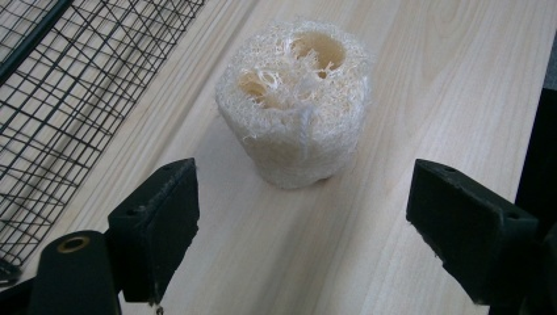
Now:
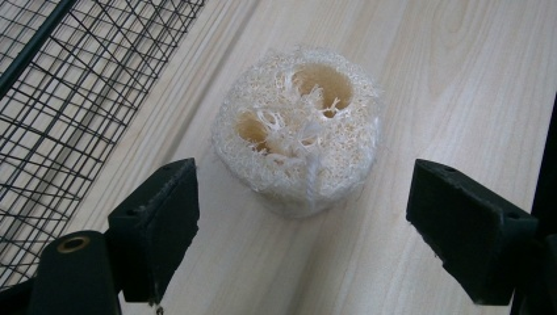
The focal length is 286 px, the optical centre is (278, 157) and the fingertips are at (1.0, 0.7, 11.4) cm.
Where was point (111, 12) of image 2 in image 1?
[114, 11]
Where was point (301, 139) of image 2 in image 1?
[297, 94]
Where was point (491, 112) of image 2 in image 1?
[482, 96]
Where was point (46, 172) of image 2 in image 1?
[45, 159]
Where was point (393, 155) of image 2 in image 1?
[387, 134]
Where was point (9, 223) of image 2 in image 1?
[6, 207]
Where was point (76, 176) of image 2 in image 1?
[74, 164]
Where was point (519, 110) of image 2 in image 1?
[508, 95]
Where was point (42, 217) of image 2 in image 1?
[38, 201]
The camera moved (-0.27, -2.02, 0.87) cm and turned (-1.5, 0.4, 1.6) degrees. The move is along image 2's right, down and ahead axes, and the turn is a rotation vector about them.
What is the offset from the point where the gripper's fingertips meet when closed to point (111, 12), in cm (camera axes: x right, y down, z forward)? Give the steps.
Same point in image 1: (114, 11)
Lens distortion: small
Corrected for the turn = (114, 11) rotated by (1.5, -0.4, -1.6) degrees = (105, 6)
Parallax in x = 105 - 111 = -6 px, too small to triangulate
Estimated depth ≈ 21.3 cm
Right of the camera ≈ -12.6 cm
Down from the camera ≈ -11.0 cm
Offset = (right, down, depth) - fingertips = (-12.6, -11.0, 21.3) - (1.0, 0.7, 11.4) = (-13.6, -11.7, 9.9) cm
Between the fingers? no
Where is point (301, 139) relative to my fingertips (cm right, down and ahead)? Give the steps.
Same point in image 1: (297, 94)
Lens distortion: small
Corrected for the turn = (297, 94) rotated by (1.5, -0.4, -1.6) degrees = (293, 86)
Parallax in y = 86 - 139 = -53 px
Pixels from centre = 86 - 157 = -71 px
Depth = (focal length * move down - pixels from centre * move ahead) / parallax = (286 * (-2.02) - (-71) * 0.87) / (-53) = (-577.72 - (-61.77)) / (-53) = -515.95 / (-53) = 9.7 cm
Right of the camera = (x - centre x) * depth / focal length = (301 - 278) * 9.7 / 286 = 0.8 cm
Down from the camera = (y - centre y) * depth / focal length = (139 - 157) * 9.7 / 286 = -0.6 cm
Offset = (right, down, depth) - fingertips = (0.8, -0.6, 9.7) - (1.0, 0.7, 11.4) = (-0.2, -1.3, -1.7) cm
Between the fingers? maybe
